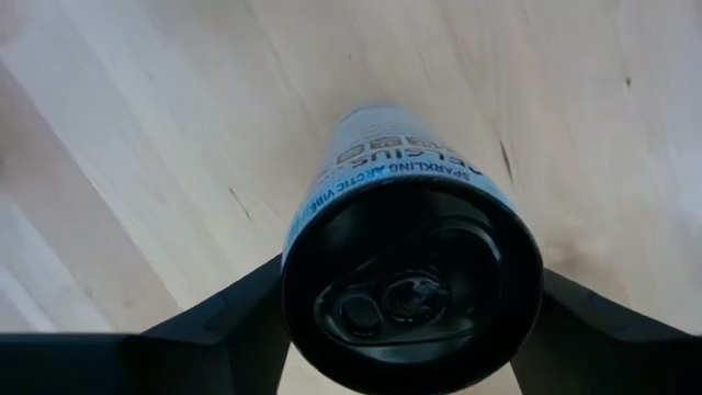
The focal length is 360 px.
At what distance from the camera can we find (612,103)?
223 mm

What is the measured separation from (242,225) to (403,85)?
0.134m

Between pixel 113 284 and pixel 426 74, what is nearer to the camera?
pixel 426 74

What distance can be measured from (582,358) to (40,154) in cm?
28.4

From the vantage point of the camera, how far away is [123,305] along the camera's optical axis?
0.240m

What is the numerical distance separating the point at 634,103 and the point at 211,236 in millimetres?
285

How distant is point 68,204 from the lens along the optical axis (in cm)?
22.2

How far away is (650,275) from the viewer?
0.830ft

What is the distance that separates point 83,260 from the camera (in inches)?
9.11

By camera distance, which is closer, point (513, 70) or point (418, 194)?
point (418, 194)

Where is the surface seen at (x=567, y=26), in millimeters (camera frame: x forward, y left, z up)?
(211, -128, 105)

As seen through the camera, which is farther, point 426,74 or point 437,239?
point 426,74

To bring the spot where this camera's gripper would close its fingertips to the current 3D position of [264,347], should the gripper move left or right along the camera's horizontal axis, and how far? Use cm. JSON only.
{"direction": "left", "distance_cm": 2.9}

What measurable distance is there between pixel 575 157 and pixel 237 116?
0.712ft

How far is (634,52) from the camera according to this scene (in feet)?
0.710

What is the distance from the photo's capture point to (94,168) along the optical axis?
0.218 m

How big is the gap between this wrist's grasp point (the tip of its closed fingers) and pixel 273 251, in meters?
0.142

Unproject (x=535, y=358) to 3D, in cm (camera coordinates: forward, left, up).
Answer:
(7.7, -4.0, -3.5)

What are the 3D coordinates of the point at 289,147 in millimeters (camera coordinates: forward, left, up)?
(221, 41, 33)

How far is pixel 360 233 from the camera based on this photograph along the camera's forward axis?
76 millimetres

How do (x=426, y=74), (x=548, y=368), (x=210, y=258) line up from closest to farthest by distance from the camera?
(x=548, y=368) → (x=426, y=74) → (x=210, y=258)

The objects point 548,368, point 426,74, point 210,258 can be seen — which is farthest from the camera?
point 210,258

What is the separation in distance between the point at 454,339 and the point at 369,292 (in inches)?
0.91

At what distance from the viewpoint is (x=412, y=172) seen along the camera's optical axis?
7.3cm

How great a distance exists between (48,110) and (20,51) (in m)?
0.034

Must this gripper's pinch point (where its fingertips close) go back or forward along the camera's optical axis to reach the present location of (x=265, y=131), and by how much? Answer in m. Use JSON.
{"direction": "forward", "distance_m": 0.108}

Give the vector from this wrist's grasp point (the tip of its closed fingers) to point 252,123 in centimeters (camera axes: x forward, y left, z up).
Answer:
(10.7, 7.2, 6.6)
